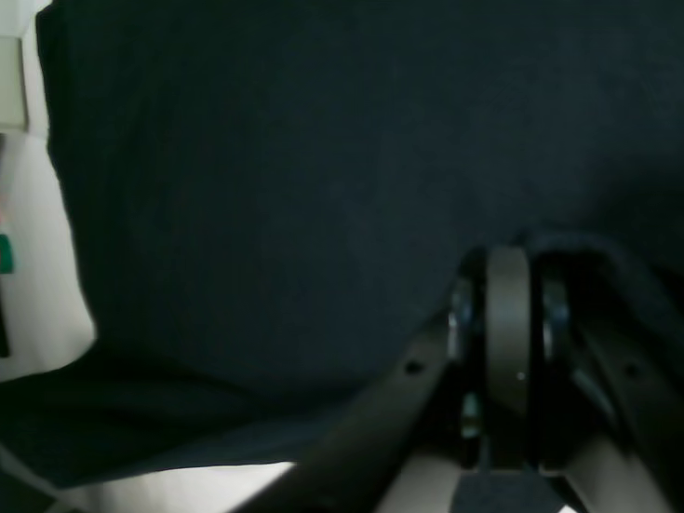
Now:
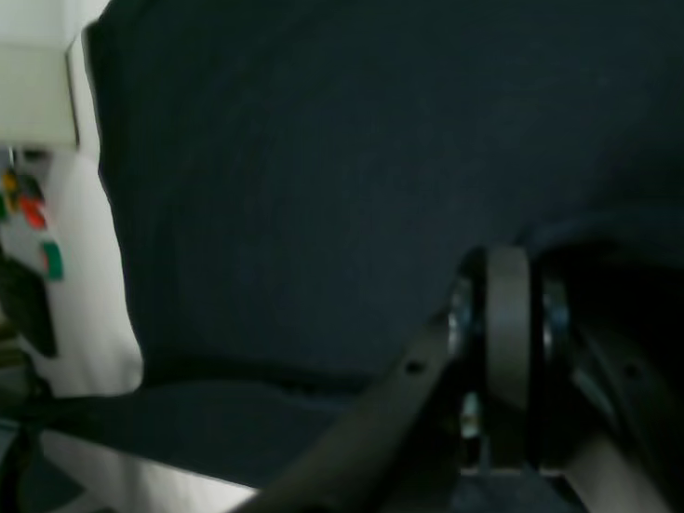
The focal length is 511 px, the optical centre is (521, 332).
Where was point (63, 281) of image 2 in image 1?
[14, 272]
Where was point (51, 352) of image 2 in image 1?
[4, 351]
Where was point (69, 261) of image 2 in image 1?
[20, 250]
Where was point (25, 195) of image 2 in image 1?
out of view
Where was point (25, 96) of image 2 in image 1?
out of view
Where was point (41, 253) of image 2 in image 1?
out of view
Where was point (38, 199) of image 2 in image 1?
out of view
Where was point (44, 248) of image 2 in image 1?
out of view
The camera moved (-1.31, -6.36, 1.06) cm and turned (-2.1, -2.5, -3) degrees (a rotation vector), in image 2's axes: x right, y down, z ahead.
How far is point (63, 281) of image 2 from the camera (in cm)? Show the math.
In image 1: (14, 272)
Lens distortion: too large to triangulate
Depth by eye ≈ 69.2 cm
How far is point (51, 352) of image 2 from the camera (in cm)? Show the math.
In image 1: (4, 351)
Lens distortion: too large to triangulate
Depth by eye ≈ 79.1 cm
